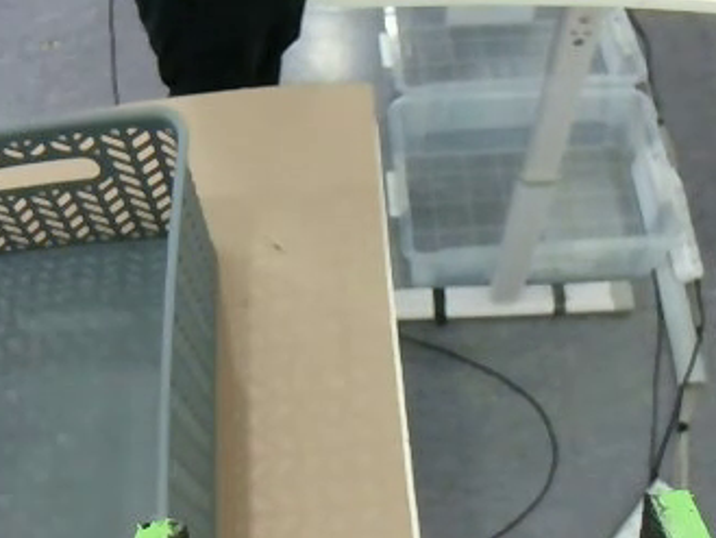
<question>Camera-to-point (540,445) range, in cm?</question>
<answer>133</answer>
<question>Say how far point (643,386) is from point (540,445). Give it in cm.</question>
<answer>22</answer>
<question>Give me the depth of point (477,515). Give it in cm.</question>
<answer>128</answer>
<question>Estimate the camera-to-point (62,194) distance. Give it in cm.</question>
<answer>49</answer>
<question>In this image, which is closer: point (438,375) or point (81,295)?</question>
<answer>point (81,295)</answer>
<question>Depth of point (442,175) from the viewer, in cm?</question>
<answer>155</answer>
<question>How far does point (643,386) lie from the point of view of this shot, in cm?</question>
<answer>136</answer>
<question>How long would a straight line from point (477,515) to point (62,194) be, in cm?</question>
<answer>100</answer>
